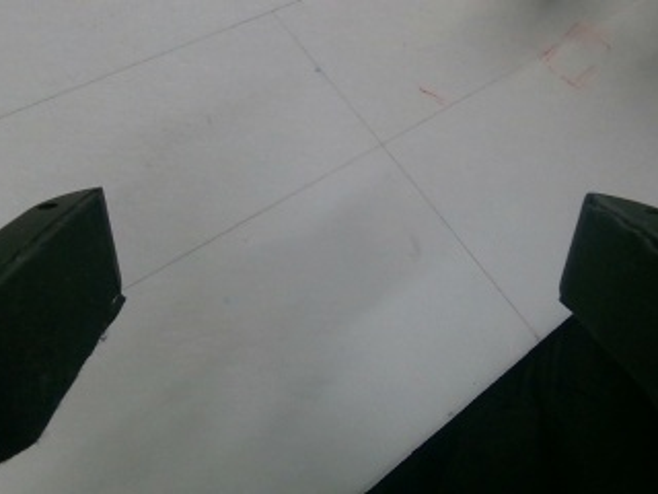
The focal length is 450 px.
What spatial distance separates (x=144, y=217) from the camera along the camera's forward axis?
17.4 centimetres

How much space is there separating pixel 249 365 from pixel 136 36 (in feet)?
0.528

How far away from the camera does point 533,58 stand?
24.5 centimetres

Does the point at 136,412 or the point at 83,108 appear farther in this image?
the point at 83,108

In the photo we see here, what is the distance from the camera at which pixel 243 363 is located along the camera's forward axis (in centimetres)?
16.1

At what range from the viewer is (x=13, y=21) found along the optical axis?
0.197 m

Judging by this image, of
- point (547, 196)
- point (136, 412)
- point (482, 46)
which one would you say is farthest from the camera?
point (482, 46)

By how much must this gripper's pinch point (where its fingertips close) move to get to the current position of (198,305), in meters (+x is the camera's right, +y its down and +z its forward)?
(-0.050, 0.026, 0.058)

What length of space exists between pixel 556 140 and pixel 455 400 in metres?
0.141

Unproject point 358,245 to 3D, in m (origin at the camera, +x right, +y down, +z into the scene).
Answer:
(0.012, 0.000, 0.186)

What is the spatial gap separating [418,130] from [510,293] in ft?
0.280

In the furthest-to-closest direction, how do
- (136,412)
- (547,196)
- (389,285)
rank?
(547,196)
(389,285)
(136,412)

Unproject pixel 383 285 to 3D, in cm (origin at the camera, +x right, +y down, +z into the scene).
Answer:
(2.2, 1.5, 18.2)

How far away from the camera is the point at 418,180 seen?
0.204 metres

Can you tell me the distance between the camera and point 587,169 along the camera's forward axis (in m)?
0.223

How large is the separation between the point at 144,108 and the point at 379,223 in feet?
0.374

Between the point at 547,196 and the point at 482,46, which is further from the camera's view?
the point at 482,46

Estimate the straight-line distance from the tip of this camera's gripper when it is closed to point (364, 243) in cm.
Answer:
8.1

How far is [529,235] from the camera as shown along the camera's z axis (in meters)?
0.203

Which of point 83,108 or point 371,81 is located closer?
point 83,108

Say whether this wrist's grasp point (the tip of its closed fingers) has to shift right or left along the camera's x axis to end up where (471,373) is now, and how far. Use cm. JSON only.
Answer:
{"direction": "right", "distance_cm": 5.5}

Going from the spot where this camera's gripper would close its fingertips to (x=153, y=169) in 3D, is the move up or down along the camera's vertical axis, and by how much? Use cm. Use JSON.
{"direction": "up", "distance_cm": 2.7}

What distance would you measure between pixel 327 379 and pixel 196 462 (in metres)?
0.053

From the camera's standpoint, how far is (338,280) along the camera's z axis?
0.588 ft

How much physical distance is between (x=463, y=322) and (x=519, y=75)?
0.462 feet

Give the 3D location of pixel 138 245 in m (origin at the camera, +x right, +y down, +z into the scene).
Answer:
(-0.073, 0.000, 0.169)

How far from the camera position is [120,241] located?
0.553 ft
